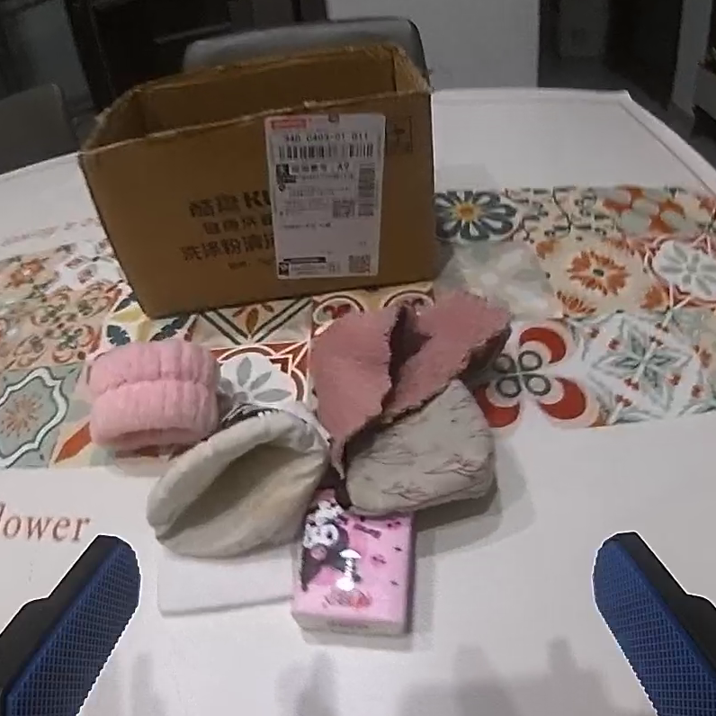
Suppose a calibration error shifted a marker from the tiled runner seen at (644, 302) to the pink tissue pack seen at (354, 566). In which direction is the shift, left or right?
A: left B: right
A
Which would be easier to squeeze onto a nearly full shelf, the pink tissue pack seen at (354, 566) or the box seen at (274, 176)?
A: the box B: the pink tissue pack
B
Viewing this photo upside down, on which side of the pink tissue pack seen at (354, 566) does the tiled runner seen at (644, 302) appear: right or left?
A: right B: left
B
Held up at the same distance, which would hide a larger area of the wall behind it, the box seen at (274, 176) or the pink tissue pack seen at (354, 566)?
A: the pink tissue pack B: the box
B
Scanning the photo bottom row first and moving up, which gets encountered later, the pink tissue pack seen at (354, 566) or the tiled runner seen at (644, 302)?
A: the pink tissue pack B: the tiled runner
B
